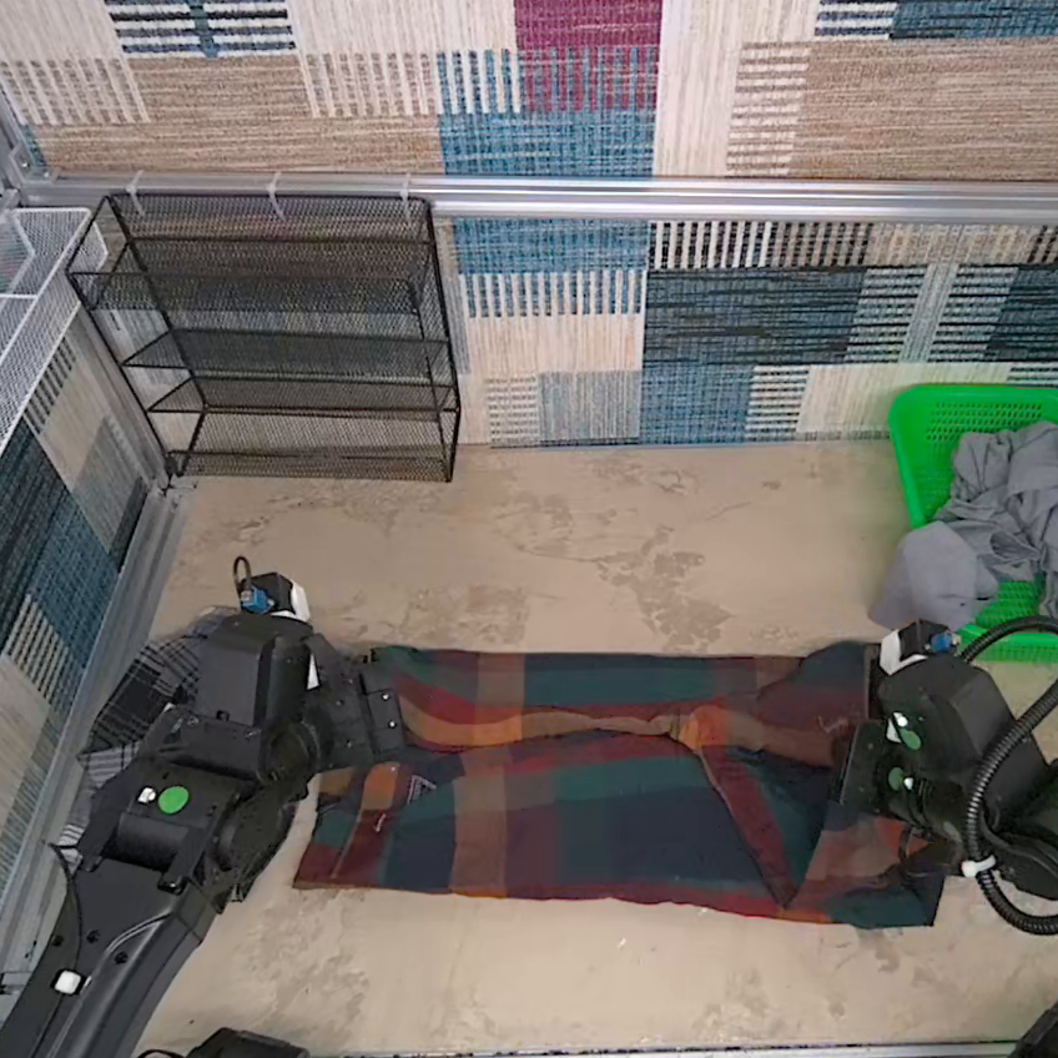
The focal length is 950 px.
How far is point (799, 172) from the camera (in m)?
0.990
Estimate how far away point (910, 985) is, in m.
0.826
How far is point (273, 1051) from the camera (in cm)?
67.4
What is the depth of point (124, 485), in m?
1.201
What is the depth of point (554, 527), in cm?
115.6
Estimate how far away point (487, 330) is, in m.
1.140
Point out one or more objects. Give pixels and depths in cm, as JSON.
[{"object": "black wire mesh shelf", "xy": [266, 336], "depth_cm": 113.0}]
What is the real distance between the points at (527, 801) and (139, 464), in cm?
70.1
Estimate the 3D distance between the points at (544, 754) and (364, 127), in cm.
64.2
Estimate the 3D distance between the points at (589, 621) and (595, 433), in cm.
29.8
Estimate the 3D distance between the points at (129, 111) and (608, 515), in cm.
66.0
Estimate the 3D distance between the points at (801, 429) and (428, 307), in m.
0.543
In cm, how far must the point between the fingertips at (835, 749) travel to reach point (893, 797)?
12.6
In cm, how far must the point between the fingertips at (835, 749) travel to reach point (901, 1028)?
24.9
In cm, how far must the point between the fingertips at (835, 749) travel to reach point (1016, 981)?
27.4
